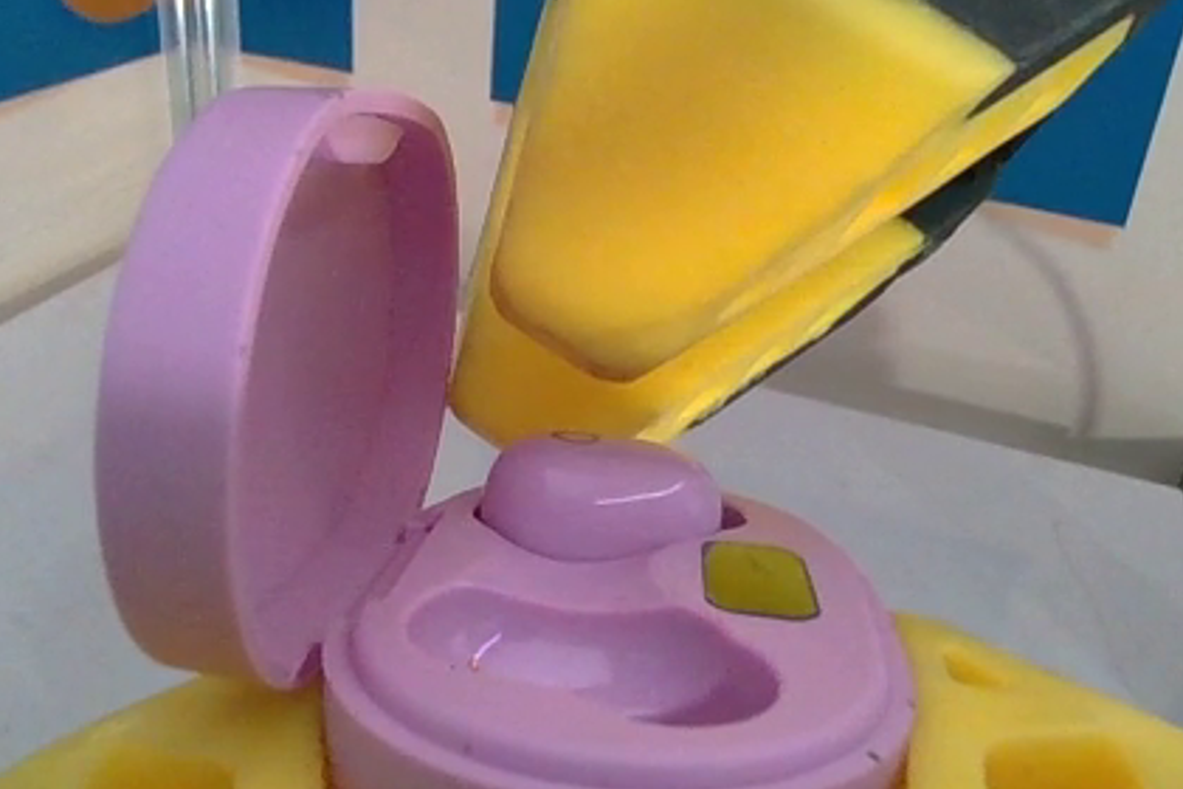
From the camera's view, to reach the lid, which way must the pink earbud travel horizontally?
left
Using the lid as the anchor, which vertical direction in the image is the pink charging case @ <730, 683>? Answer up or down.
down
one word, left or right: which side of the lid is the pink charging case @ <730, 683> on in the picture?
right
To get to the lid, does the pink earbud need to travel up or down in the frame?
up
